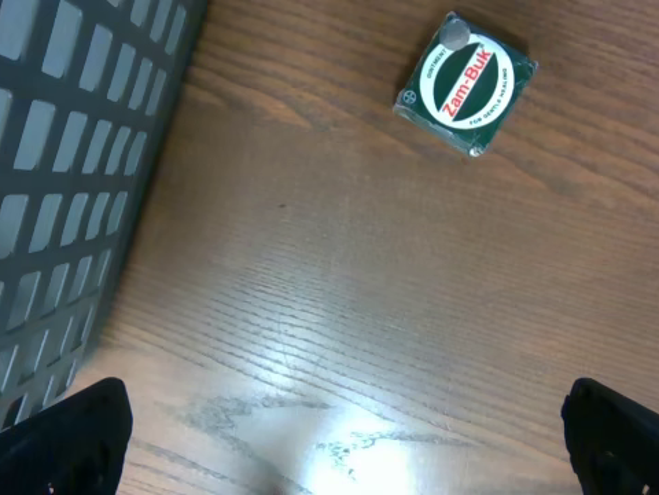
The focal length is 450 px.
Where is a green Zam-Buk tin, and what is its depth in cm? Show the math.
Position in the image: (471, 76)
Opposite edges: (437, 132), (494, 38)
Size in pixels = sqrt((494 - 437)^2 + (132 - 38)^2) = 110 px
True size: about 6.3 cm
Depth = focal length * true size / size in pixels = 450 * 6.3 / 110 = 25.8 cm
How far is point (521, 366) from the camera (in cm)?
30.6
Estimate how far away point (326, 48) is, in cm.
29.2
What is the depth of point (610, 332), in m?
0.300
